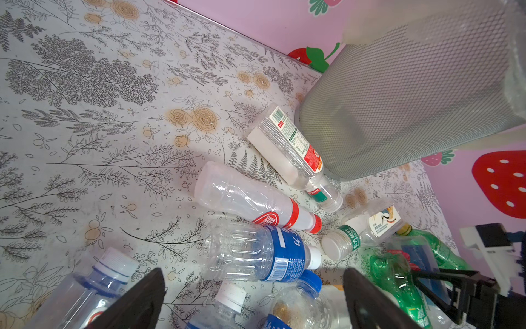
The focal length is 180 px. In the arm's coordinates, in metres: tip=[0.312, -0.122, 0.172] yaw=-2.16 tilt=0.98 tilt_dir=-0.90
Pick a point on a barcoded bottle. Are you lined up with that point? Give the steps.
Barcoded bottle: pixel (251, 251)
Going straight down, the gripper lands at: (199, 273)
Offset right in the picture ≈ 0.046 m
Offset up in the picture ≈ 0.020 m
Picture right, in the arm's axes = (cos(yaw), sin(yaw)) = (cos(-2.16), sin(-2.16)) = (-0.556, -0.831)
Picture up, in the arm's axes = (-sin(yaw), cos(yaw)) = (0.831, -0.556)
Move = offset right × picture right + offset up × picture up = 0.046 × (-0.556, -0.831) + 0.020 × (0.831, -0.556) = (-0.009, -0.049) m
New position = tip + move = (0.312, -0.122) + (-0.009, -0.049) = (0.303, -0.171) m
Distance to move = √((-0.009)² + (-0.049)²) = 0.050 m
Lined up (within 0.02 m)? 0.050 ≥ 0.02, so no
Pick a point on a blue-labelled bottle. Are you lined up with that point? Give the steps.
Blue-labelled bottle: pixel (218, 317)
Going straight down, the gripper lands at: (199, 273)
Offset right in the picture ≈ 0.023 m
Offset up in the picture ≈ -0.040 m
Picture right, in the arm's axes = (cos(yaw), sin(yaw)) = (cos(-2.16), sin(-2.16)) = (-0.556, -0.831)
Picture up, in the arm's axes = (-sin(yaw), cos(yaw)) = (0.831, -0.556)
Move = offset right × picture right + offset up × picture up = 0.023 × (-0.556, -0.831) + (-0.040) × (0.831, -0.556) = (-0.046, 0.003) m
New position = tip + move = (0.312, -0.122) + (-0.046, 0.003) = (0.266, -0.119) m
Distance to move = √((-0.046)² + 0.003²) = 0.046 m
Lined up (within 0.02 m)? 0.046 ≥ 0.02, so no
